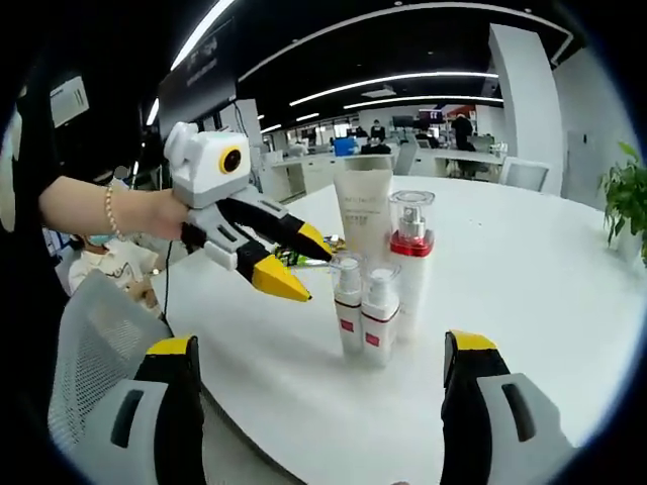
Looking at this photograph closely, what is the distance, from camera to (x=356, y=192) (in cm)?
19.6

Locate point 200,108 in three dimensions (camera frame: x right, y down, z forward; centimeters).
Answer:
(-44.1, -49.6, 58.1)

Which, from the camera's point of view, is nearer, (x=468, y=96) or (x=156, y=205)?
(x=156, y=205)

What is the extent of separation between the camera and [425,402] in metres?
0.15

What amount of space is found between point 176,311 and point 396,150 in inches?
109.43

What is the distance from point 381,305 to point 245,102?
5.42m

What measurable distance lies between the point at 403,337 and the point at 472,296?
0.13 m

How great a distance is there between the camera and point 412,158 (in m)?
1.86

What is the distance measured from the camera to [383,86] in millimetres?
4519

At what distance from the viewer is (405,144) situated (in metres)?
2.06

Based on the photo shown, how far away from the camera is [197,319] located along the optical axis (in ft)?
1.04

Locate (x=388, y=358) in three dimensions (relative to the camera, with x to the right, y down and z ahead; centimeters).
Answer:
(7.2, 12.1, 19.5)

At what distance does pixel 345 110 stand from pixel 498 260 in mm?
6072

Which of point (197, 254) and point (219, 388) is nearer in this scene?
point (219, 388)

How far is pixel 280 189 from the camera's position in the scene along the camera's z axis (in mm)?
3923

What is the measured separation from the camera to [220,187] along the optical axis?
182 mm

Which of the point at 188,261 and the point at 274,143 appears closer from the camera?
the point at 188,261

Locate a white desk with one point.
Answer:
[566,303]
